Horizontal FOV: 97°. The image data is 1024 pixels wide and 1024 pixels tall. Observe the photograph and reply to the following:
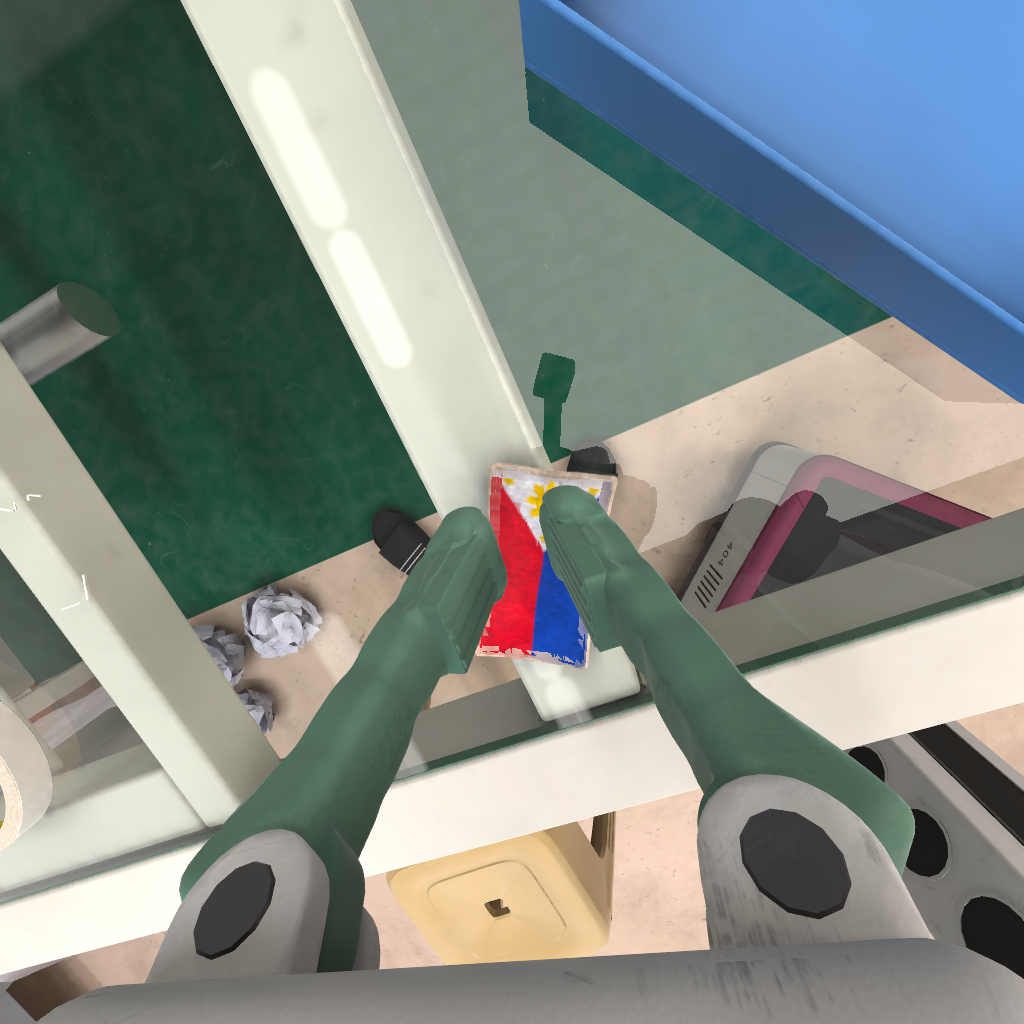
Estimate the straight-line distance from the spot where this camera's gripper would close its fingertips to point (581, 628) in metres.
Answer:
0.06

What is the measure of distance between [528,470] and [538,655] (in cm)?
7.3

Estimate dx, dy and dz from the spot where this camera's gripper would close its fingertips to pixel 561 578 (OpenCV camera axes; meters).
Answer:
(0.011, 0.011, -0.005)

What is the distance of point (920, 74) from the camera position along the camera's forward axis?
118 mm

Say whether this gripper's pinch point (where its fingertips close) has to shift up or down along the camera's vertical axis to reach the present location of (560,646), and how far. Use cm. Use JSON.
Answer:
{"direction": "down", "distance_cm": 4.4}

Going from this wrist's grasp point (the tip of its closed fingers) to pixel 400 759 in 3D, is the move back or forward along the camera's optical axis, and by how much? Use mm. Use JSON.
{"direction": "back", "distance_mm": 48}

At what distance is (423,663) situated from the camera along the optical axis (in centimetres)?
9.9

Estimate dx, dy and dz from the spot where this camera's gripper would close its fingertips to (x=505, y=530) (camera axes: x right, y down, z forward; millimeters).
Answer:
(-6, -1, 28)

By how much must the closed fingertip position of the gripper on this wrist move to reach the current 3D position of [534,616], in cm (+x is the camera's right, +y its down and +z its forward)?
(0.5, 3.2, 3.6)

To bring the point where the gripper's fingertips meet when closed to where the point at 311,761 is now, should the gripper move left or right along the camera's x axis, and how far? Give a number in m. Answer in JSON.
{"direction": "left", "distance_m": 0.036}

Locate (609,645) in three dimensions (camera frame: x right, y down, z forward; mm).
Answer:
(22, 30, 103)

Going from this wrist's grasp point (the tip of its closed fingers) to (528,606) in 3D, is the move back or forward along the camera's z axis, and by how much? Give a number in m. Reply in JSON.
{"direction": "forward", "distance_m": 0.035}

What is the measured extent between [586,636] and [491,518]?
58 mm

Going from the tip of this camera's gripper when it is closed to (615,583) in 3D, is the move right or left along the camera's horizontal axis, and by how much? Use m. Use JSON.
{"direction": "right", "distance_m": 0.018}

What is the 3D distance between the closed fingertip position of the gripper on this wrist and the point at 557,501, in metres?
0.02

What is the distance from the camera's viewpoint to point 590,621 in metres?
0.10

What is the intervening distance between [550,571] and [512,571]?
14mm

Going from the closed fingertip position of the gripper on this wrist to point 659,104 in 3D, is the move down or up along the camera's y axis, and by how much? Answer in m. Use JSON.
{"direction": "up", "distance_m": 0.107}

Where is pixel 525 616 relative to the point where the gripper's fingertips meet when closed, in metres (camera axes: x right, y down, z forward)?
(0.002, 0.032, 0.037)

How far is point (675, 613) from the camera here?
0.08 m
